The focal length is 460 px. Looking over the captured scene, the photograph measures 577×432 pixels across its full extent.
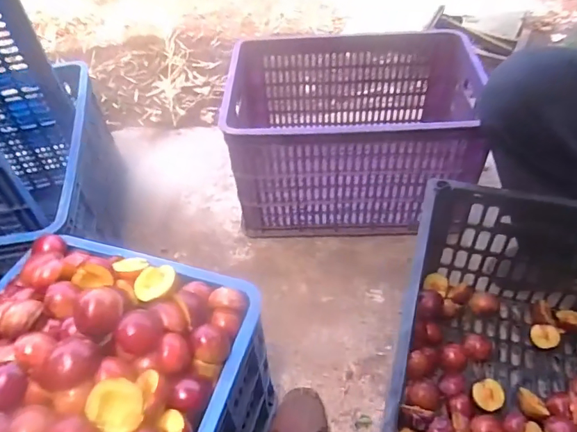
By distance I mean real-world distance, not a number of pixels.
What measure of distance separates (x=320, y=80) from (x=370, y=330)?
62.2 cm

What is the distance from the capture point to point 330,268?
39.62 inches

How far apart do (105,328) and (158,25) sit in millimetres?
1685

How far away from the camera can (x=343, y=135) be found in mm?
850

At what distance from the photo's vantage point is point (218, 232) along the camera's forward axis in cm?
109.3

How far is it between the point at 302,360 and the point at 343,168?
1.249 ft

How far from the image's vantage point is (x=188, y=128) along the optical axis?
1413 mm

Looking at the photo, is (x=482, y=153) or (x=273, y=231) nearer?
(x=482, y=153)

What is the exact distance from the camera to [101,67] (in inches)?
66.95

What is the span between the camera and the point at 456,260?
2.796 feet

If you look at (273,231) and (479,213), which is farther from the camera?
(273,231)

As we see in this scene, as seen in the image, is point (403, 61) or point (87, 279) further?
point (403, 61)

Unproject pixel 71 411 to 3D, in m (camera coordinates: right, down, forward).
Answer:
(-0.213, 0.192, 0.448)

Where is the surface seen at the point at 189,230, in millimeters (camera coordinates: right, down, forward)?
(-237, 34, 1094)

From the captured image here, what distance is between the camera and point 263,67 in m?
1.101

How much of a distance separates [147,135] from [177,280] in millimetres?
851

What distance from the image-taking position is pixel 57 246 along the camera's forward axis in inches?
26.24

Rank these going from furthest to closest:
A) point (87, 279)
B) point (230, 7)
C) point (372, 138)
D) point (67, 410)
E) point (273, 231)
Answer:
1. point (230, 7)
2. point (273, 231)
3. point (372, 138)
4. point (87, 279)
5. point (67, 410)

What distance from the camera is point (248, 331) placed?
0.564m

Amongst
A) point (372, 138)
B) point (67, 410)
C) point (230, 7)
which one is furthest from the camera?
point (230, 7)

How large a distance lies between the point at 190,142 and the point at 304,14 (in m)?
1.003

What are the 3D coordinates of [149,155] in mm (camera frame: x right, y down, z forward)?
(-385, -168, 1264)

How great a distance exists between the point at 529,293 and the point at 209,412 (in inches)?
25.77
